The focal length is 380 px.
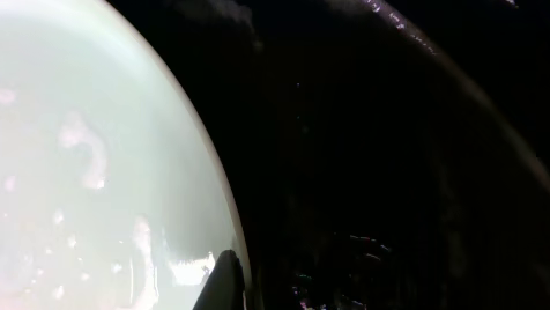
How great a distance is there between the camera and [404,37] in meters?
0.088

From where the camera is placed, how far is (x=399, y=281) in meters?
0.097

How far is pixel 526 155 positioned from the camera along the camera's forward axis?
0.087 m

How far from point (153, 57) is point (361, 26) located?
0.169 ft

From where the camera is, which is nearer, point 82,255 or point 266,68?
point 266,68

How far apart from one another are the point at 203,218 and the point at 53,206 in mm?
50

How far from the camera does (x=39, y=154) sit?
10.5cm

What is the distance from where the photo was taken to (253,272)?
92 millimetres

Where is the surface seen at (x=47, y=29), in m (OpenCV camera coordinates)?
(-0.064, -0.036, 0.099)

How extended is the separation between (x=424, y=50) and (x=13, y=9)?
0.112 m

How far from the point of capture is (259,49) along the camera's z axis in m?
0.087

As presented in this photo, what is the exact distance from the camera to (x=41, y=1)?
3.82 inches

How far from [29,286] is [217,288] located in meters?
0.081

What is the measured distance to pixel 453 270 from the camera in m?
0.094

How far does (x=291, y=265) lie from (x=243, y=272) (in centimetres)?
1.2

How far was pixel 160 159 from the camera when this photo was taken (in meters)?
0.098

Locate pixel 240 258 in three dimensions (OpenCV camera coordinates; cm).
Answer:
(-0.8, 2.5, 9.1)

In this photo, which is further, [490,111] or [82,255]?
[82,255]

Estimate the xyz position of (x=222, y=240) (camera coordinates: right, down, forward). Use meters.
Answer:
(-0.013, 0.021, 0.095)

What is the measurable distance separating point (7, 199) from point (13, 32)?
5.1 centimetres
